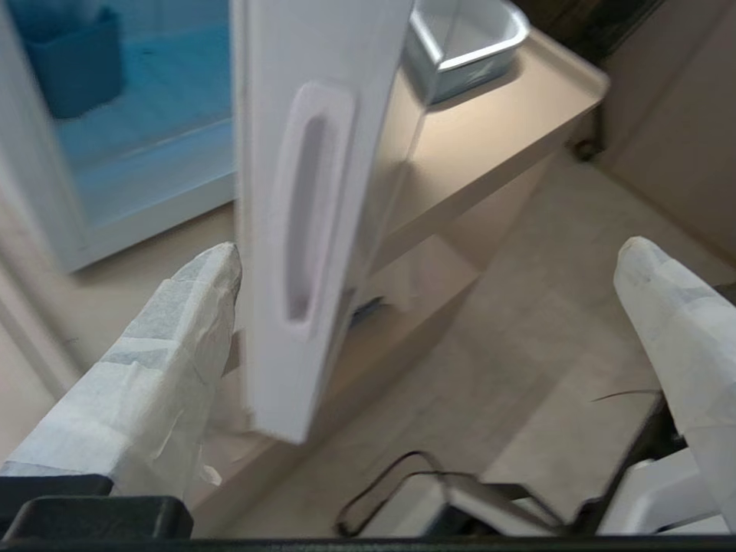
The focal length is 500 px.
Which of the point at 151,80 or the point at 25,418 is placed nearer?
the point at 25,418

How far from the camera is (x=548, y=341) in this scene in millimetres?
1679

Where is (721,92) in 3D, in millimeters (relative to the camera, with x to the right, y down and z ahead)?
(1394, -723, 1894)

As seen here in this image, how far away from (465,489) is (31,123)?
3.499 ft

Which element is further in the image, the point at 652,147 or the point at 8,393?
the point at 652,147

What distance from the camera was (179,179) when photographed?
469 millimetres

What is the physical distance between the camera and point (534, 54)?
0.846 m

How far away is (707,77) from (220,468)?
7.197 ft

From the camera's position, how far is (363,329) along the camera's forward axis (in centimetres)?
104.7

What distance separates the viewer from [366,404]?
1.315m

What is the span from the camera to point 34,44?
1.377 ft

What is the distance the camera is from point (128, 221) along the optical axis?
437 mm

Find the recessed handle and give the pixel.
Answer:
(303,222)

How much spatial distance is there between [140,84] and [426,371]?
45.65 inches

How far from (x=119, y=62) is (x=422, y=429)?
3.874 feet

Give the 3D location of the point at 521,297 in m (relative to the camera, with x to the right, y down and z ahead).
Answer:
(0.550, 0.078, 1.751)

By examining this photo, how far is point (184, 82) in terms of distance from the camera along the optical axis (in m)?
0.548

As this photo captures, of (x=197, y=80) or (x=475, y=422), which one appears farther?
(x=475, y=422)
